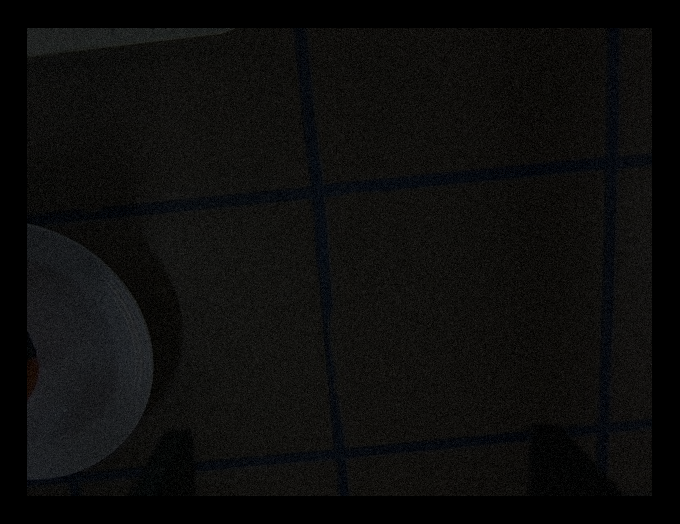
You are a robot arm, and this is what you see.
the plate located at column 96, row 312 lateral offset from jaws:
left 0.194 metres
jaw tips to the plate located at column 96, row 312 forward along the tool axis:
0.289 metres
